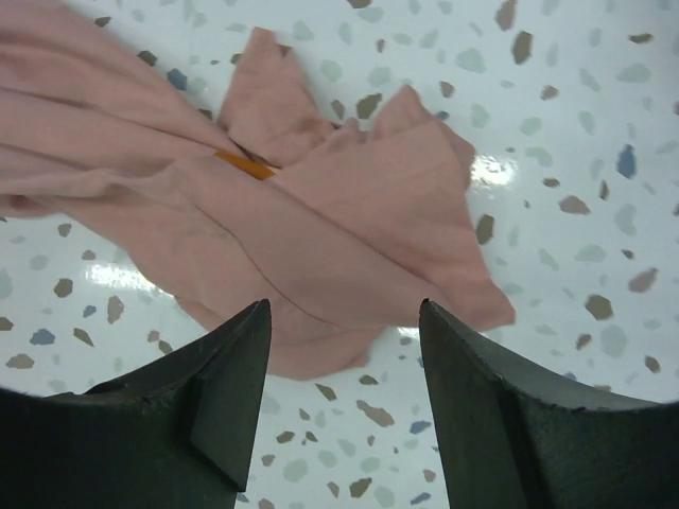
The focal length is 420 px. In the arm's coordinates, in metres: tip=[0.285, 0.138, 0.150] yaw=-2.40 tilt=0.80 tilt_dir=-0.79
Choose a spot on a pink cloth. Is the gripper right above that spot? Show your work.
Pink cloth: at (359, 232)
Going straight down, the gripper lands at: (351, 278)
Gap right in the image ≈ 0.004 m
Gap up in the image ≈ 0.027 m
Image right, in the arm's axes = (cos(yaw), sin(yaw)) = (cos(-2.40), sin(-2.40)) = (-0.737, -0.675)
Image up, in the arm's axes = (-sin(yaw), cos(yaw)) = (0.675, -0.737)
Move = gap right · image right + gap up · image up = 0.004 · (-0.737, -0.675) + 0.027 · (0.675, -0.737) = (0.015, -0.023) m
New position = tip + move = (0.285, 0.138) + (0.015, -0.023) = (0.300, 0.115) m
Length of the move = √(0.015² + (-0.023)²) = 0.027 m
Lined up (within 0.02 m)? 0.027 ≥ 0.02, so no
